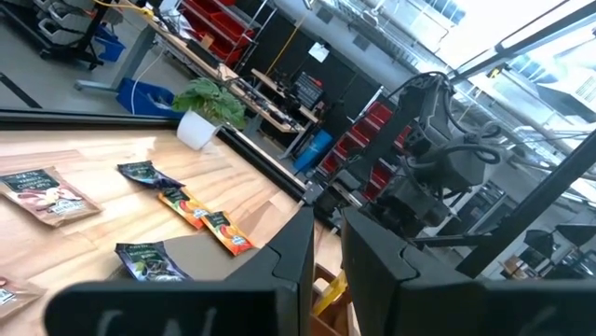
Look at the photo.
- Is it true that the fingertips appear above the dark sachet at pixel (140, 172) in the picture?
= no
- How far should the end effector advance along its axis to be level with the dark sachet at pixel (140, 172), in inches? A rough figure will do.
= 12
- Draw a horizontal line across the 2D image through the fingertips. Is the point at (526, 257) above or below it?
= below
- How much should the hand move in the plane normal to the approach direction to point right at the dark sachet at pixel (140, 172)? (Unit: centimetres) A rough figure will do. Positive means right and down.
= (-24, 9)
